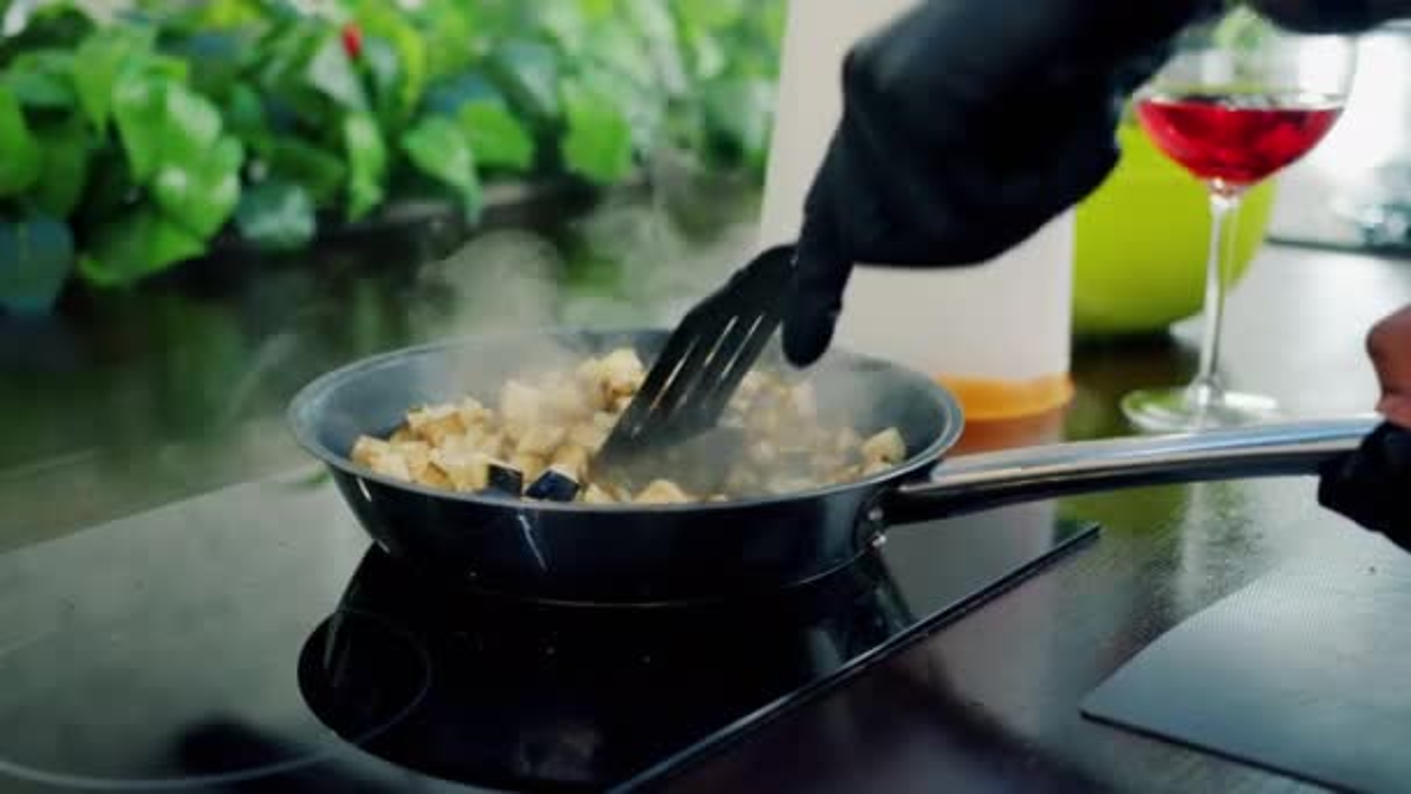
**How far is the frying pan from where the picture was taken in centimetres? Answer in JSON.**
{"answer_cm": 85.5}

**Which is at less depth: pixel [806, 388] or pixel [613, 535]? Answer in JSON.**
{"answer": "pixel [613, 535]"}

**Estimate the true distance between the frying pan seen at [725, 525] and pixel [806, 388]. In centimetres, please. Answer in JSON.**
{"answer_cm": 19.2}

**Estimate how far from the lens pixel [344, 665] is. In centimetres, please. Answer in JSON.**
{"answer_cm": 86.1}

